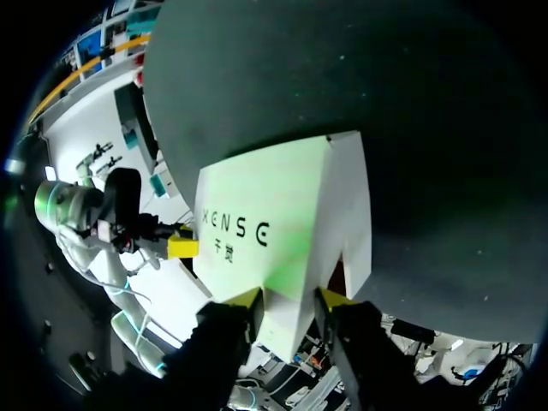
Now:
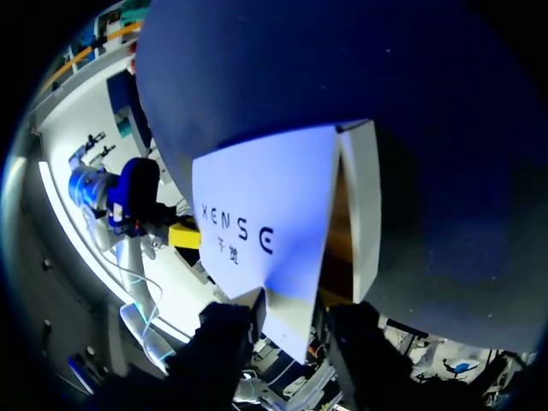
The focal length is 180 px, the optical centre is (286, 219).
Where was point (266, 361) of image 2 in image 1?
[270, 374]
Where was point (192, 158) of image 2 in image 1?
[199, 168]
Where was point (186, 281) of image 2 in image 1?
[191, 292]
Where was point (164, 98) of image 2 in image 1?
[172, 111]
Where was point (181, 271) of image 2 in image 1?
[185, 283]
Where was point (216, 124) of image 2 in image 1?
[218, 134]
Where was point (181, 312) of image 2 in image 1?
[185, 324]
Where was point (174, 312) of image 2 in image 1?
[178, 323]
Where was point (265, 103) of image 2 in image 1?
[258, 114]
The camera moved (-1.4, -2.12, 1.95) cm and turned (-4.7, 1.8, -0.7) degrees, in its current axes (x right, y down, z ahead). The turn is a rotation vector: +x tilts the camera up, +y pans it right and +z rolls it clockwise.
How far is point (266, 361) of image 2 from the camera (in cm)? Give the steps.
Match in image 1: (270, 374)
Lens distortion: too large to triangulate
Depth ~ 460.3 cm
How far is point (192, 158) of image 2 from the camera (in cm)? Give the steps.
Match in image 1: (199, 168)
Lens distortion: too large to triangulate
Depth ~ 30.4 cm
